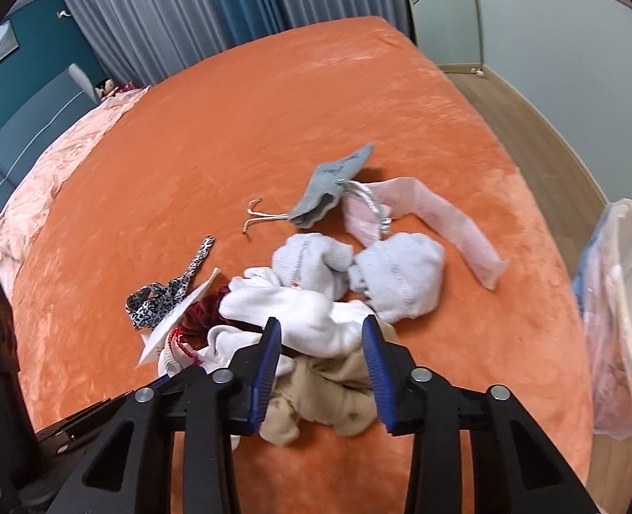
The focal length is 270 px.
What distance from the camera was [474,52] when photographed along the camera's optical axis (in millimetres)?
1220

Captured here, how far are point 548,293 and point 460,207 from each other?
11.3 cm

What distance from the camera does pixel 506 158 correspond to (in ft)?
0.816

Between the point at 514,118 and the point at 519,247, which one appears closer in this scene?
the point at 519,247

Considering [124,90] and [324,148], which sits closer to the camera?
[324,148]

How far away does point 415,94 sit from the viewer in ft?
1.126

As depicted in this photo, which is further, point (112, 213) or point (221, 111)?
point (221, 111)

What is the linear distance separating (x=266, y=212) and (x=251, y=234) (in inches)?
1.15

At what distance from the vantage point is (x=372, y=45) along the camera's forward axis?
1.759 feet

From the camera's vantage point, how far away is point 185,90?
2.491 feet

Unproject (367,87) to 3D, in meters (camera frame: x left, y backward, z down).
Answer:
(-0.085, -0.383, -0.285)

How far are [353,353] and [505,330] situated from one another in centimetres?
11.8

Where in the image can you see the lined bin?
[624, 314]

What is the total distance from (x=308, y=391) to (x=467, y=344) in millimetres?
111

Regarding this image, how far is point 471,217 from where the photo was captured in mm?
209

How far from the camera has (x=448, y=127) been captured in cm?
28.3

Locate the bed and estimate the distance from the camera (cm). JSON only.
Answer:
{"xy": [278, 119], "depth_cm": 38.9}

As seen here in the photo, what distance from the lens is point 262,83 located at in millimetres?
523

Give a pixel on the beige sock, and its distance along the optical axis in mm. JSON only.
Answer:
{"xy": [321, 383], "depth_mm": 137}

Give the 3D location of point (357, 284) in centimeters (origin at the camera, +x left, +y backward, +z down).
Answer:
(-2.7, -17.3, 1.8)
